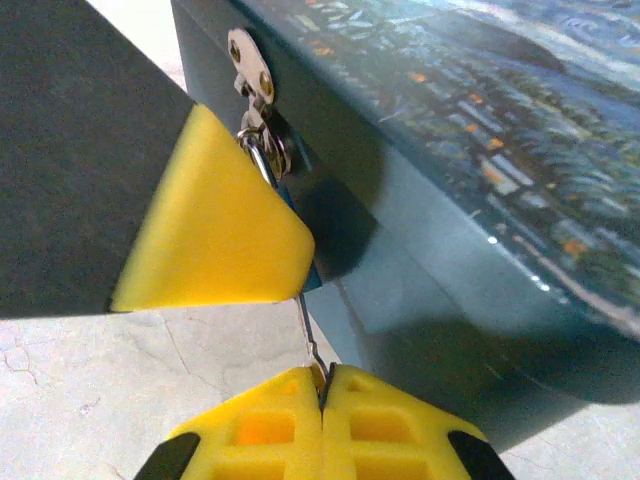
how far is the surface at (112, 339) from the surface at (217, 358) in real life
Give it in inches.
Answer: 2.4 inches
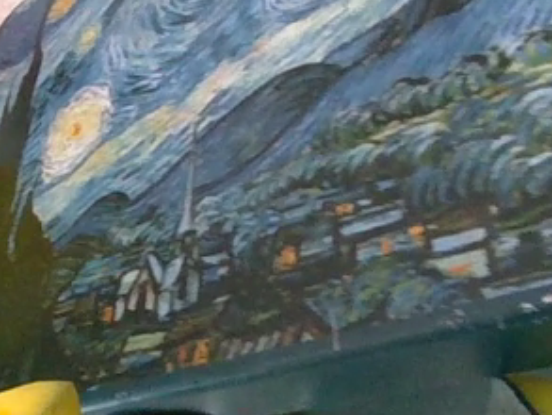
how far is the surface at (146, 38) from the surface at (66, 149) in real life
Give it in inches.
Answer: 1.1 inches
